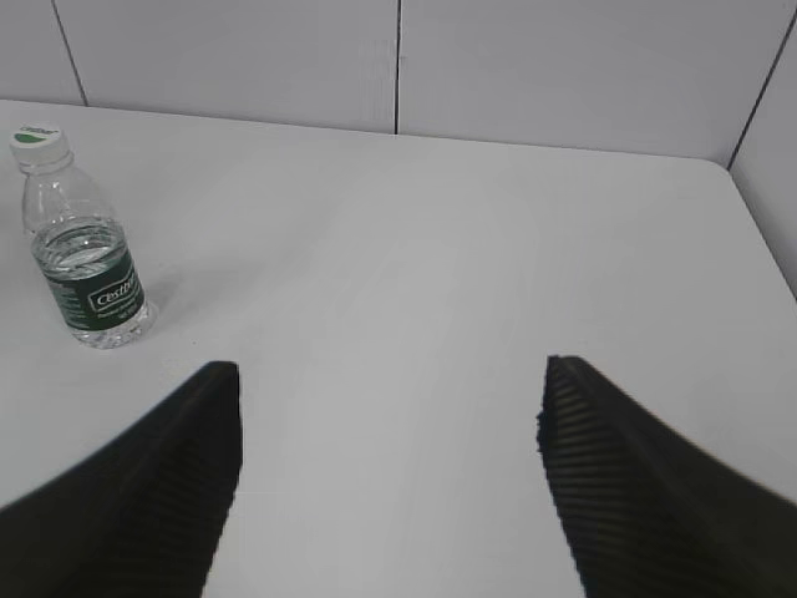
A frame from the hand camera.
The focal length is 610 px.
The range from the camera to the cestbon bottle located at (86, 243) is 42 centimeters.
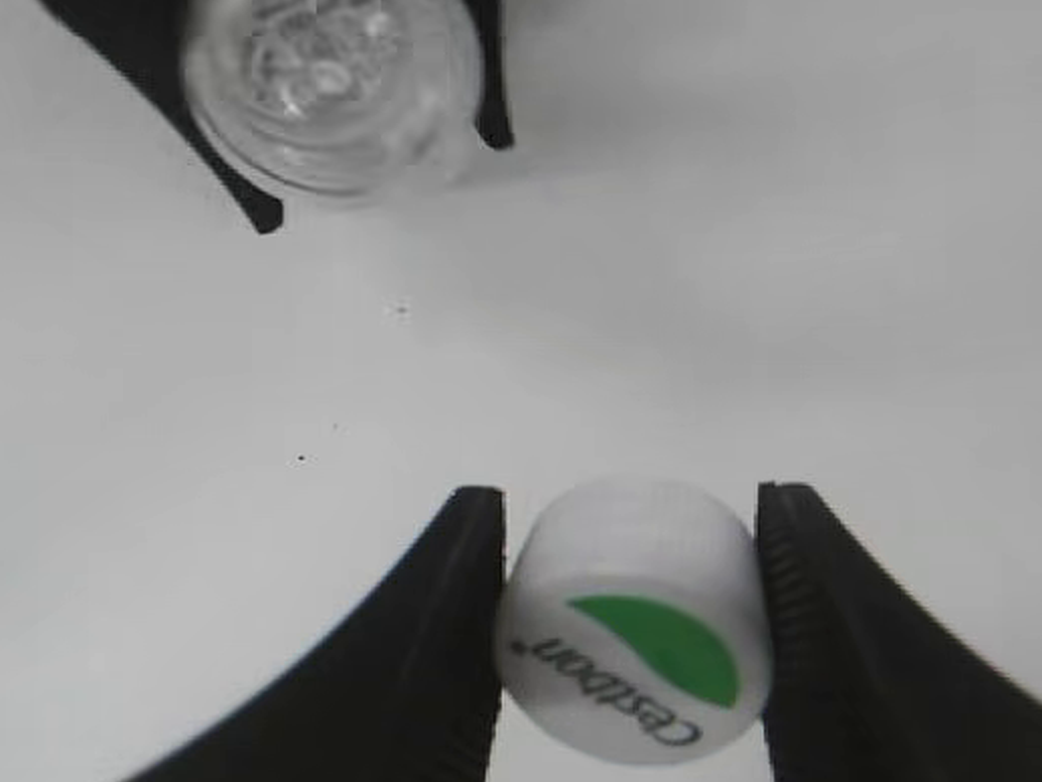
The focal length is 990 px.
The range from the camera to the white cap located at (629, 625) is 10 centimeters.
